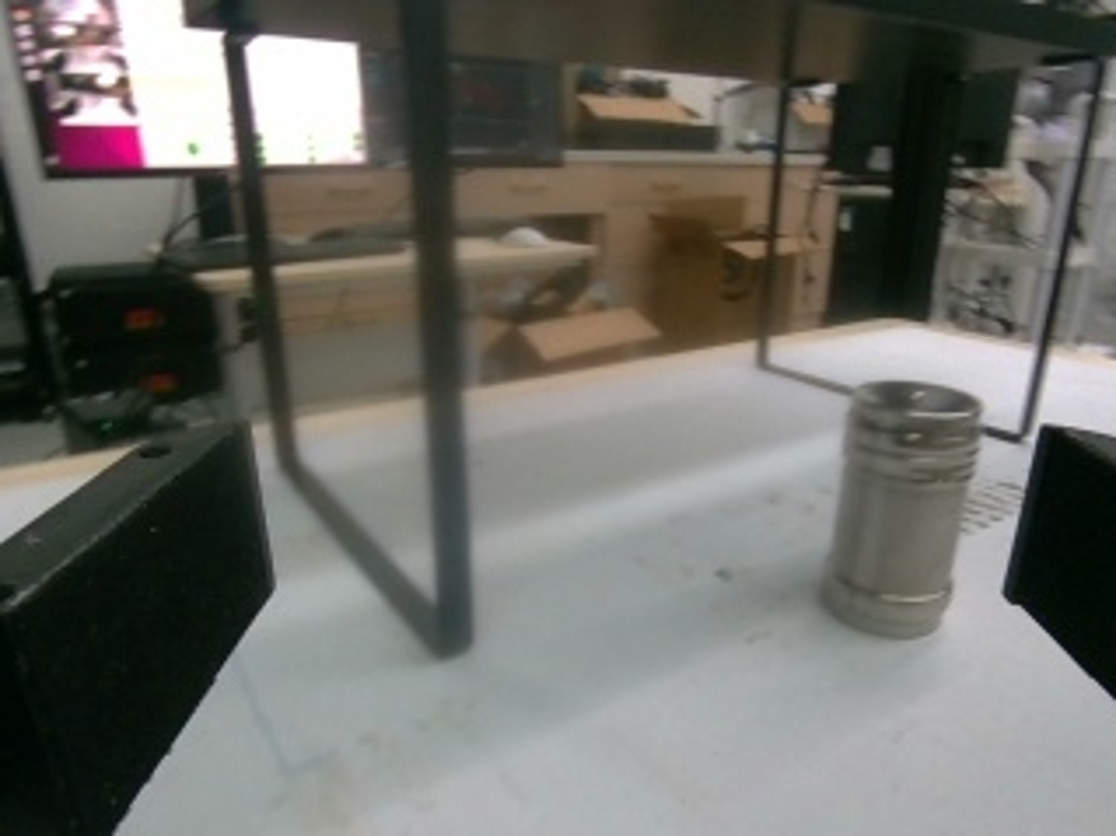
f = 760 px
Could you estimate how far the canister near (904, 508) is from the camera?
241 millimeters

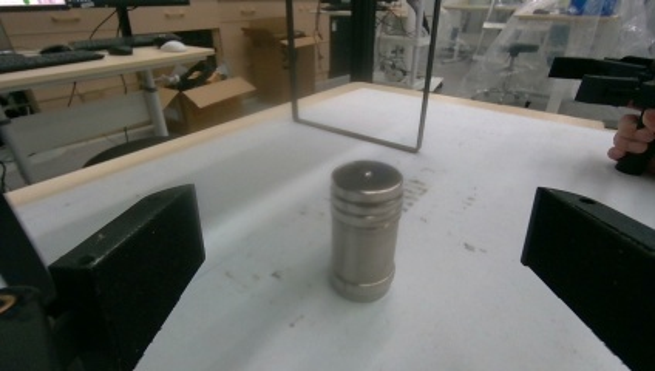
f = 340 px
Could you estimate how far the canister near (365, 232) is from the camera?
182 millimeters

